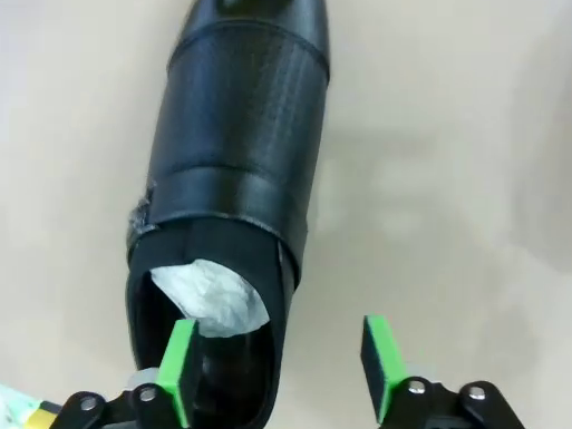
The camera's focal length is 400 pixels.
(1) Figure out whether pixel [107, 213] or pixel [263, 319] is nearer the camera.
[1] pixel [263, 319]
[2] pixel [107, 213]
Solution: [1] pixel [263, 319]
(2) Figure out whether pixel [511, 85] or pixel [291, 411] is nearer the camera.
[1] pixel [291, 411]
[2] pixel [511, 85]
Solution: [2] pixel [511, 85]
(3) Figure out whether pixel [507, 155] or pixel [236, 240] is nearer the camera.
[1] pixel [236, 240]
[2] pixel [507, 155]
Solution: [1] pixel [236, 240]
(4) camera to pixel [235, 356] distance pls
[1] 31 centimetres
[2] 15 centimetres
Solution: [2] 15 centimetres
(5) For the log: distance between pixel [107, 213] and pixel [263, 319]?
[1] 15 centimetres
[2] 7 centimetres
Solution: [1] 15 centimetres
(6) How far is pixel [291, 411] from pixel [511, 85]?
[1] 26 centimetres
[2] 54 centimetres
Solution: [1] 26 centimetres
